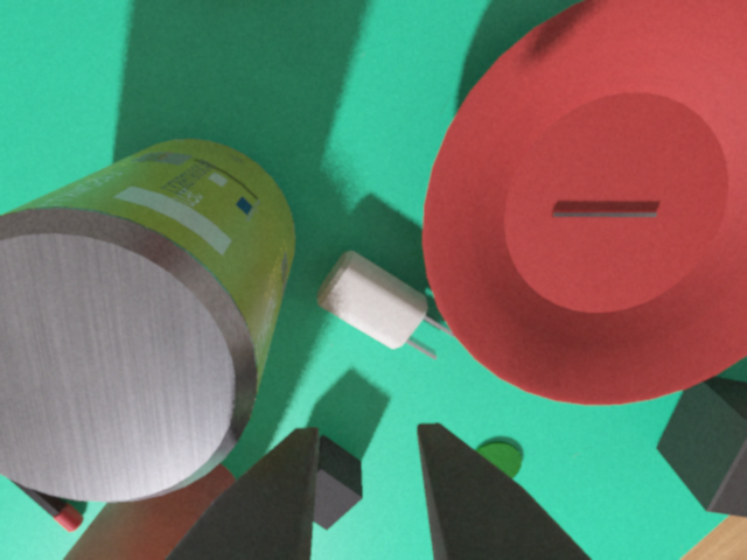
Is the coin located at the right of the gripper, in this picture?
yes
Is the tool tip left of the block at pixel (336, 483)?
no
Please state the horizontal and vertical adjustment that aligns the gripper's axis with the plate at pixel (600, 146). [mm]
90mm right, 72mm up
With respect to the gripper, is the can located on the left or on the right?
left
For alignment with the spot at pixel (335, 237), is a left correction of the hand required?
yes
